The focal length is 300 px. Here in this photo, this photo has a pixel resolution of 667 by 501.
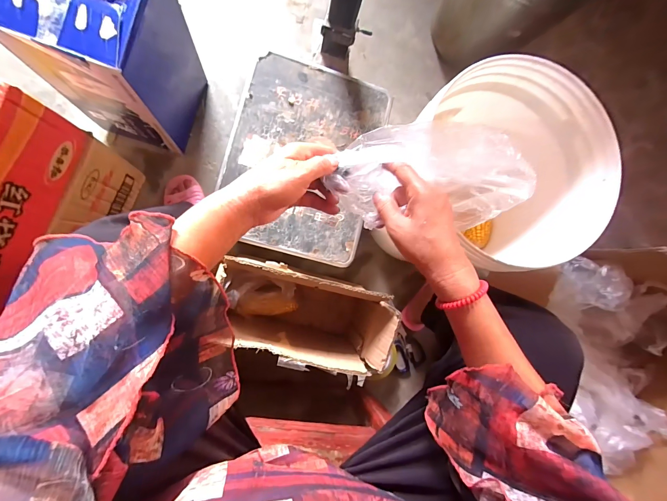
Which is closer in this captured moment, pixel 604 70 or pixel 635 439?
pixel 635 439

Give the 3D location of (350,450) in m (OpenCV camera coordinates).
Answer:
(0.025, 0.294, 0.448)

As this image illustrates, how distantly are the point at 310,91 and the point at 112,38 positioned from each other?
14.10 inches

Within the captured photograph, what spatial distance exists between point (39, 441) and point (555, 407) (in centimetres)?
37.1

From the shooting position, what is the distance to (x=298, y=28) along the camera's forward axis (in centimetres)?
76.2

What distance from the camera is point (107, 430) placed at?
19.8cm

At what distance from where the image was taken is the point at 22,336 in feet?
0.646

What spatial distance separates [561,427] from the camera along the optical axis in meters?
0.242

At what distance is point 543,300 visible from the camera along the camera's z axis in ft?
2.088

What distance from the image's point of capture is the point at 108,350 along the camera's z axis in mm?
205

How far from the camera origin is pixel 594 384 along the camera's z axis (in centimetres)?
64.6

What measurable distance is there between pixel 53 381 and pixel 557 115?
68.1cm

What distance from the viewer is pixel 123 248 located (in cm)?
23.0

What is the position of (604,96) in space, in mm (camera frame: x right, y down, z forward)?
(732, -415, 823)

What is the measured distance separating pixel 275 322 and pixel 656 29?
141.0 centimetres

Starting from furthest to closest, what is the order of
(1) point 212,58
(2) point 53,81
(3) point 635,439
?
(1) point 212,58, (3) point 635,439, (2) point 53,81

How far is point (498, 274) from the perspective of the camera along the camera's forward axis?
733 millimetres

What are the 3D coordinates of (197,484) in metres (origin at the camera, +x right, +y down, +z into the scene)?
(-0.106, 0.183, 0.239)

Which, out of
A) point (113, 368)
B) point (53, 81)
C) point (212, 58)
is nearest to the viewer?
point (113, 368)

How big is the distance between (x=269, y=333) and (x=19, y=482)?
1.485ft

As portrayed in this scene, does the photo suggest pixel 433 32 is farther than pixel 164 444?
Yes

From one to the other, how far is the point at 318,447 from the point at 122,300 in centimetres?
35.9

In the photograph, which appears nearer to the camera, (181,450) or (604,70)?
(181,450)
